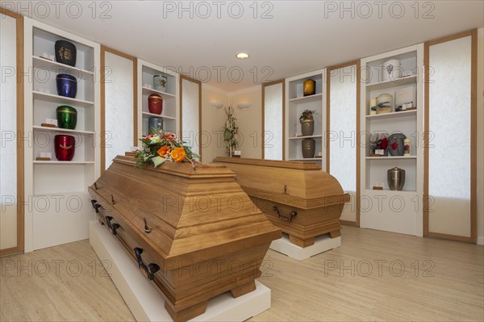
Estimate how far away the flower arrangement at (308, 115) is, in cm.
426.6
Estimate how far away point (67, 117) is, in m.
2.881
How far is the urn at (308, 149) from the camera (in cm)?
429.7
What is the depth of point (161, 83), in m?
3.961
